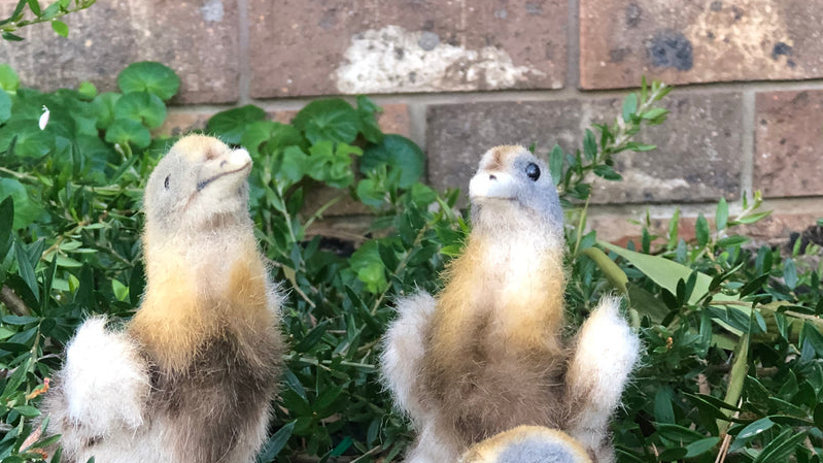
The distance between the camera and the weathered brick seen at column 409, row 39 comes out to 1.26 m.
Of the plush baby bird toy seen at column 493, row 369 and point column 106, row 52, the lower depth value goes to the plush baby bird toy seen at column 493, row 369.
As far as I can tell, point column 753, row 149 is 1.24 m from the camera.
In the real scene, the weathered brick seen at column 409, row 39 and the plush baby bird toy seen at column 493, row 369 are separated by 0.56 m, point to point.
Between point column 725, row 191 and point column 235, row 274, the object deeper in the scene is point column 725, row 191.
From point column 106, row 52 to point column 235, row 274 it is 0.60 m.
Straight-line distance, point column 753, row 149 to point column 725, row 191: 0.04 m.
